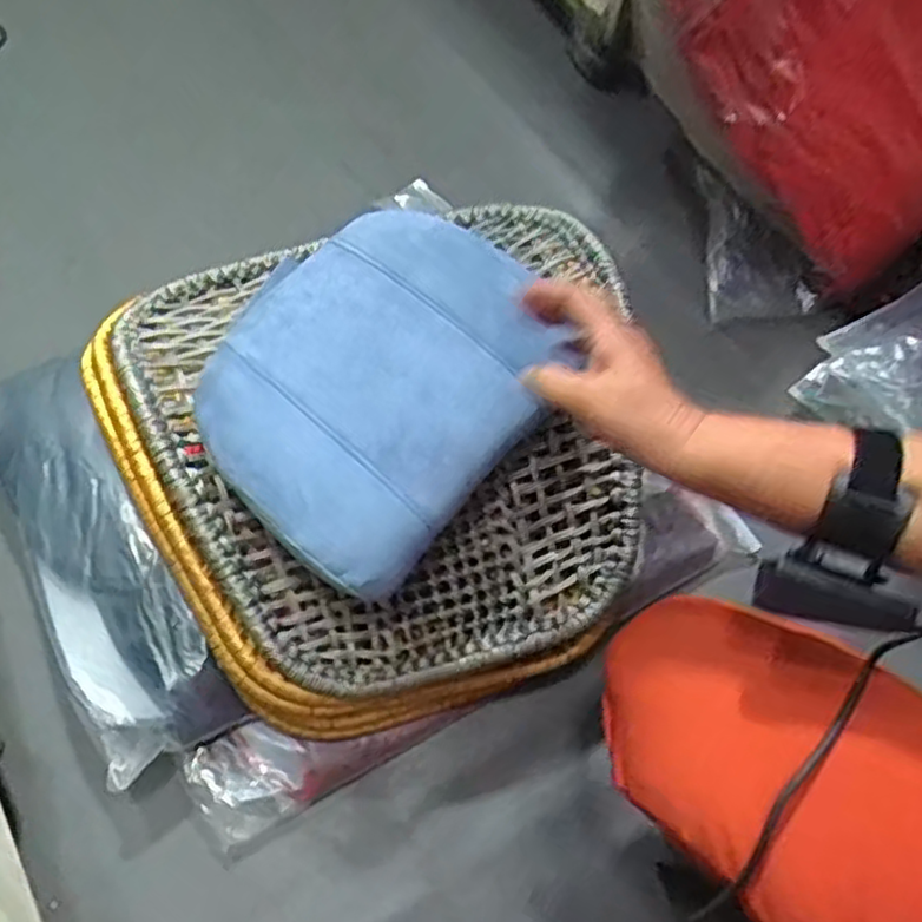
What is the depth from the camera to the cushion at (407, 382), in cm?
60.0
